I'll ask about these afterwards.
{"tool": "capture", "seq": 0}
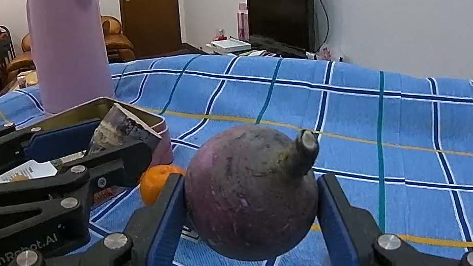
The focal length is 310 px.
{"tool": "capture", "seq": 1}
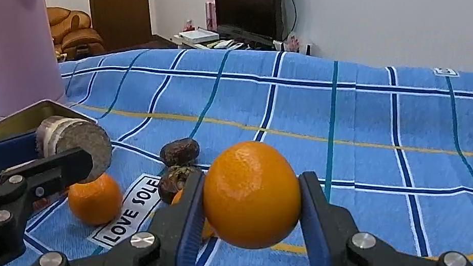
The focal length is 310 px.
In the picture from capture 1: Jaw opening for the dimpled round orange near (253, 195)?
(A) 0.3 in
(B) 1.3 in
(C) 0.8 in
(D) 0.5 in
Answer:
(B)
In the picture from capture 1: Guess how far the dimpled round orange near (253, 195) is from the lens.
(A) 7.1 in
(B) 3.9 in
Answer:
(B)
